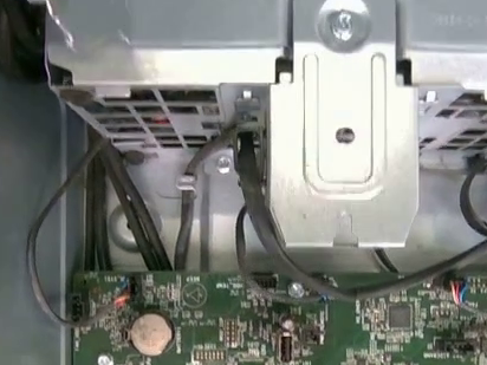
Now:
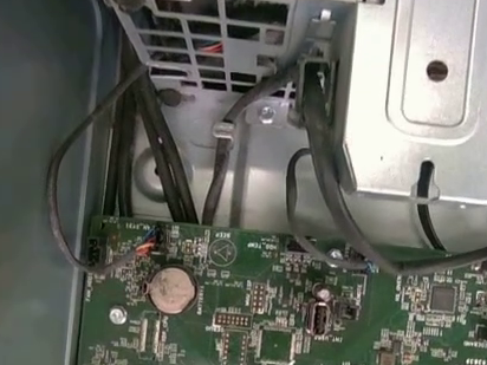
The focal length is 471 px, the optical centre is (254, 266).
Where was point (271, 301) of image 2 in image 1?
[242, 335]
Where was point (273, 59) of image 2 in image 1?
[216, 124]
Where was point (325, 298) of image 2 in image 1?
[290, 328]
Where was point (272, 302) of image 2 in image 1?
[244, 336]
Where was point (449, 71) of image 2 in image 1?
[356, 135]
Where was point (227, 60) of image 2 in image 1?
[177, 128]
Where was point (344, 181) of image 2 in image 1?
[277, 237]
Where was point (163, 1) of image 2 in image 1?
[108, 96]
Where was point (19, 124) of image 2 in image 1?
out of view
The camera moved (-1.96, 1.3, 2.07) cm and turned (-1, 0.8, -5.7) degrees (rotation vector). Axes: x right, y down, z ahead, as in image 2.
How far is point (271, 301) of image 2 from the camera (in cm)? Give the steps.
Match in image 1: (242, 335)
Lens distortion: small
Corrected for the turn = (242, 335) rotated by (1, -0.8, 5.7) degrees = (229, 325)
Disparity in x = 229 - 271 = -42 px
Pixels from centre = 229 - 254 = -25 px
Depth = (focal length × move right - pixels from centre × move ahead) / disparity = (471 × (-1.96) - (-25) × 2.07) / (-42) = (-923.16 - (-51.75)) / (-42) = -871.41 / (-42) = 20.7 cm
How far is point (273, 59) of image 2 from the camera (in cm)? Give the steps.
Match in image 1: (216, 124)
Lens distortion: small
Corrected for the turn = (216, 124) rotated by (1, -0.8, 5.7) degrees = (224, 111)
Disparity in y = 111 - 59 = 52 px
Pixels from centre = 111 - 266 = -155 px
Depth = (focal length × move down - pixels from centre × move ahead) / disparity = (471 × 1.3 - (-155) × 2.07) / 52 = (612.3 - (-320.85)) / 52 = 933.15 / 52 = 17.9 cm
